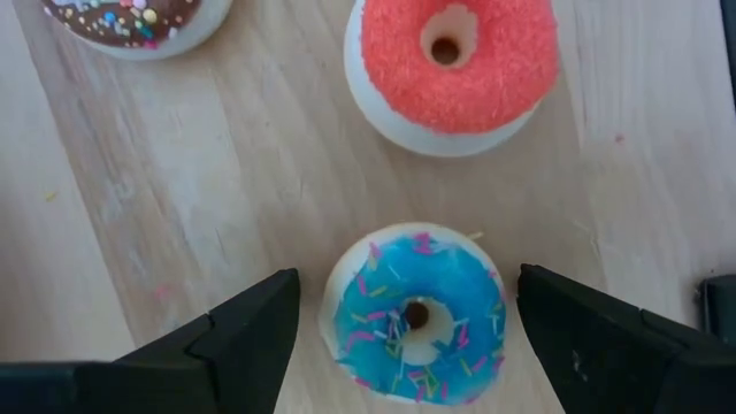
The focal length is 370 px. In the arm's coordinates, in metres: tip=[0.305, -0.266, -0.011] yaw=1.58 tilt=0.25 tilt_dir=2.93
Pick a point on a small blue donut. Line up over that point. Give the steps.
Small blue donut: at (416, 313)
Spot straight below the gripper: (405, 276)
Error right in the picture ≈ 0.001 m
Error up in the picture ≈ -0.005 m
Picture right, in the arm's axes = (cos(yaw), sin(yaw)) = (cos(1.58), sin(1.58)) = (-0.009, 1.000)
Picture up, in the arm's axes = (-sin(yaw), cos(yaw)) = (-1.000, -0.009)
Move = error right × picture right + error up × picture up = 0.001 × (-0.009, 1.000) + (-0.005) × (-1.000, -0.009) = (0.005, 0.001) m
Target = tip + move = (0.305, -0.266) + (0.005, 0.001) = (0.310, -0.265) m
Length of the move = √(0.005² + 0.001²) = 0.005 m
Lined up before moving (within 0.02 m)? 0.005 < 0.02, so yes
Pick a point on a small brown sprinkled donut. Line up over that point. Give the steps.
Small brown sprinkled donut: at (136, 17)
Spot straight below the gripper: (405, 276)
Error right in the picture ≈ -0.063 m
Error up in the picture ≈ 0.066 m
Picture right, in the arm's axes = (cos(yaw), sin(yaw)) = (cos(1.58), sin(1.58)) = (-0.009, 1.000)
Picture up, in the arm's axes = (-sin(yaw), cos(yaw)) = (-1.000, -0.009)
Move = error right × picture right + error up × picture up = -0.063 × (-0.009, 1.000) + 0.066 × (-1.000, -0.009) = (-0.065, -0.064) m
Target = tip + move = (0.305, -0.266) + (-0.065, -0.064) = (0.240, -0.330) m
Length of the move = √((-0.065)² + (-0.064)²) = 0.091 m
Lined up before moving (within 0.02 m)? 0.091 ≥ 0.02, so no
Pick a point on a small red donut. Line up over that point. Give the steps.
Small red donut: at (452, 63)
Spot straight below the gripper: (405, 276)
Error right in the picture ≈ 0.009 m
Error up in the picture ≈ 0.056 m
Picture right, in the arm's axes = (cos(yaw), sin(yaw)) = (cos(1.58), sin(1.58)) = (-0.009, 1.000)
Picture up, in the arm's axes = (-sin(yaw), cos(yaw)) = (-1.000, -0.009)
Move = error right × picture right + error up × picture up = 0.009 × (-0.009, 1.000) + 0.056 × (-1.000, -0.009) = (-0.056, 0.008) m
Target = tip + move = (0.305, -0.266) + (-0.056, 0.008) = (0.249, -0.258) m
Length of the move = √((-0.056)² + 0.008²) = 0.057 m
Lined up before moving (within 0.02 m)? 0.057 ≥ 0.02, so no
